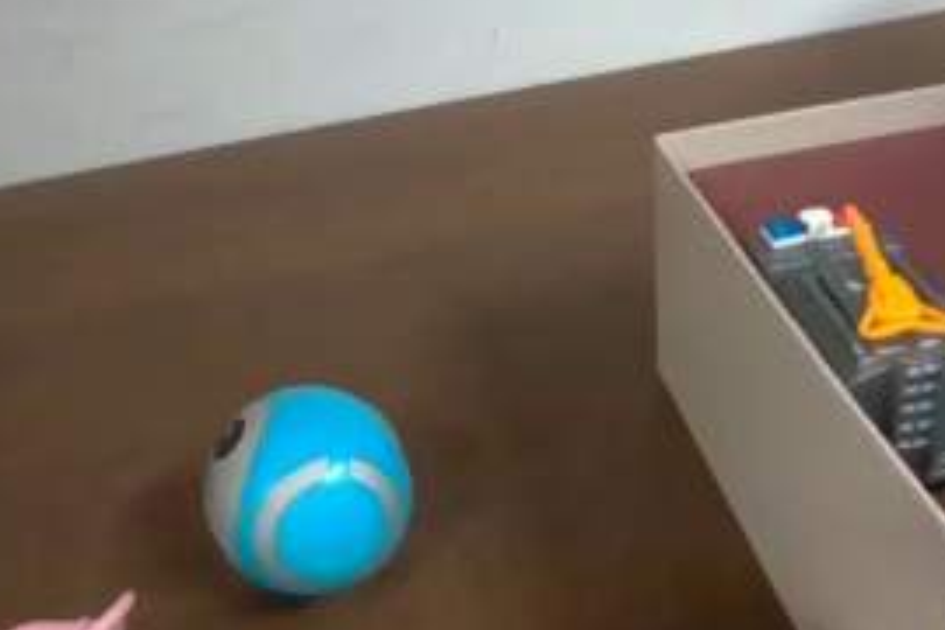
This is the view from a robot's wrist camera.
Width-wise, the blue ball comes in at 55 millimetres.
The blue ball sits 302 millimetres from the camera.
